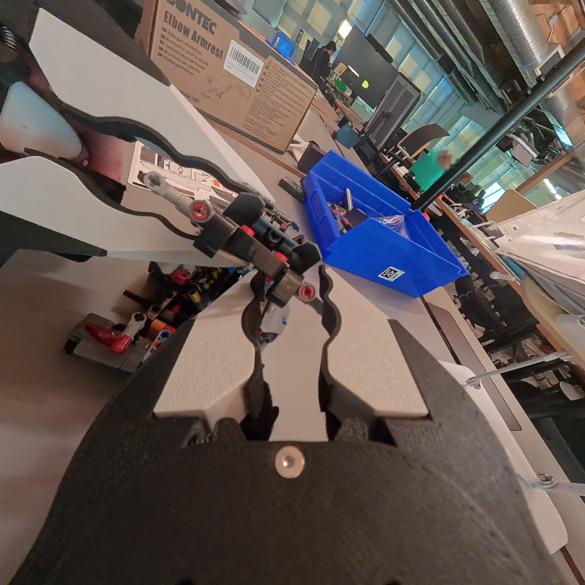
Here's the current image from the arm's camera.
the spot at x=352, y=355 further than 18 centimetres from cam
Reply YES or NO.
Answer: NO
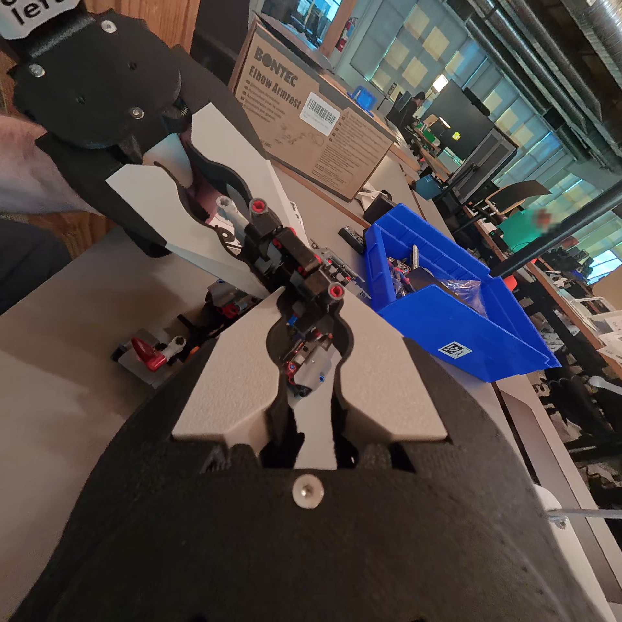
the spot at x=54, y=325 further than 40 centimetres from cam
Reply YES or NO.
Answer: NO
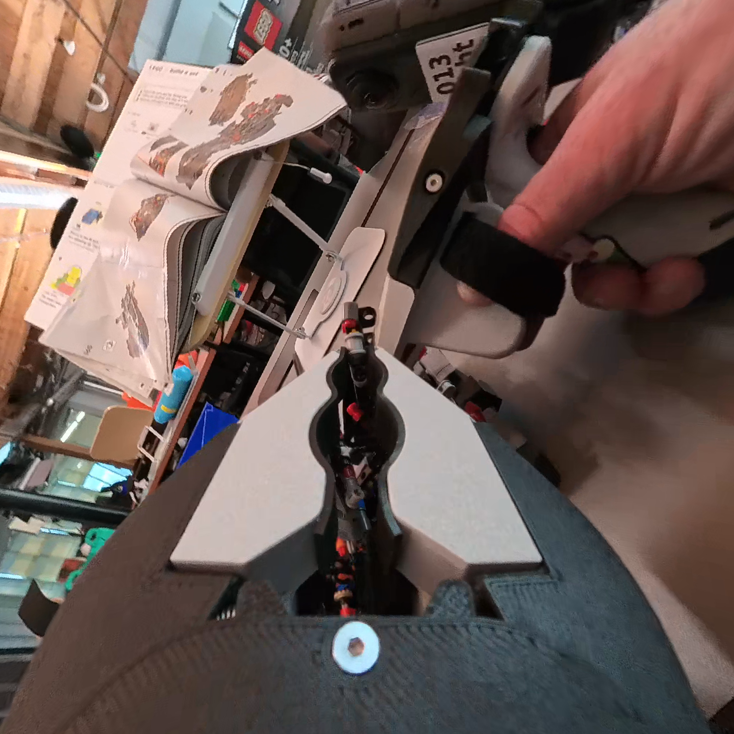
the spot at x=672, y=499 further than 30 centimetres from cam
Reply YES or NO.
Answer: NO
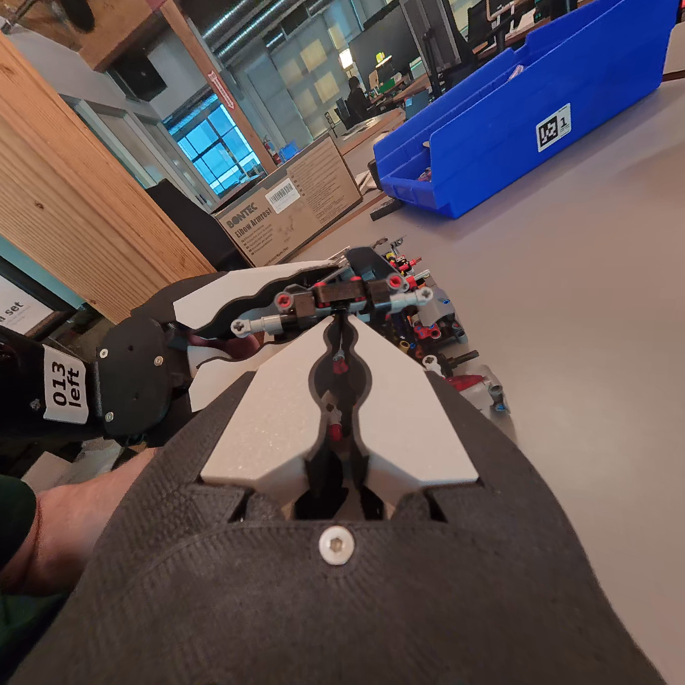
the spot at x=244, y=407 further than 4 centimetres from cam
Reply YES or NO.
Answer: YES
